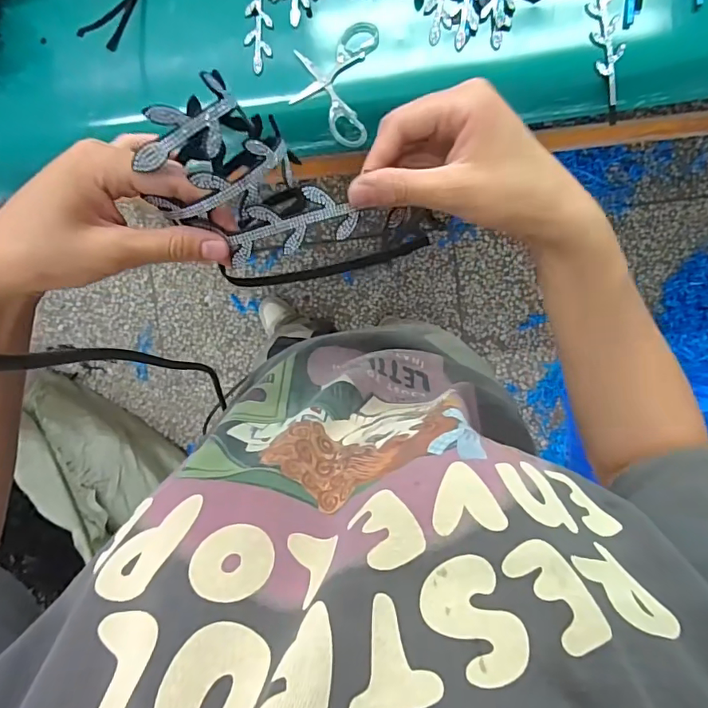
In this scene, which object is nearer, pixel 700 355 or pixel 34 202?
pixel 34 202

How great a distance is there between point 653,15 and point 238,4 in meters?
0.442

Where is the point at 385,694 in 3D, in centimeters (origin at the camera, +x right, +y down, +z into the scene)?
(1.0, 11.0, 15.7)

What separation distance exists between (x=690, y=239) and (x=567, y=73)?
92.3 centimetres

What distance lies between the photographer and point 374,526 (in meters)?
0.193

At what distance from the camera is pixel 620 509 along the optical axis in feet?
0.744

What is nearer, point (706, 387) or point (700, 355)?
point (706, 387)

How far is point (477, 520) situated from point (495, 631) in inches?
1.57

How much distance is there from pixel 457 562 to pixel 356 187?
0.597ft

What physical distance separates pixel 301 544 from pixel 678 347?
1.313 meters

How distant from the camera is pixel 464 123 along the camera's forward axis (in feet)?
0.798

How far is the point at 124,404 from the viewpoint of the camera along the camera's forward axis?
1316mm

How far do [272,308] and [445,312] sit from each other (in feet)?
1.484

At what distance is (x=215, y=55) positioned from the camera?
0.541 meters

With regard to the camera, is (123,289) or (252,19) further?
(123,289)

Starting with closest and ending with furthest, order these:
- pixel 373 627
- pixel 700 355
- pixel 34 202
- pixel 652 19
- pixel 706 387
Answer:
pixel 373 627
pixel 34 202
pixel 652 19
pixel 706 387
pixel 700 355

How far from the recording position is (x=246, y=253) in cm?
26.7

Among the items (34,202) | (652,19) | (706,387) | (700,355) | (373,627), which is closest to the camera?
(373,627)

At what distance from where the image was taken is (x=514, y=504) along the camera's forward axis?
19.7 centimetres

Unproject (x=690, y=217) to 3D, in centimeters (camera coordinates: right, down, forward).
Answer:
(84.7, -34.4, 121.5)

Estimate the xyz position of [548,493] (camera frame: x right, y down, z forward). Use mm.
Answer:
(86, 61, 212)

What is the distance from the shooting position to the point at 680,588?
0.187 meters

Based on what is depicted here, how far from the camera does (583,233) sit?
10.01 inches
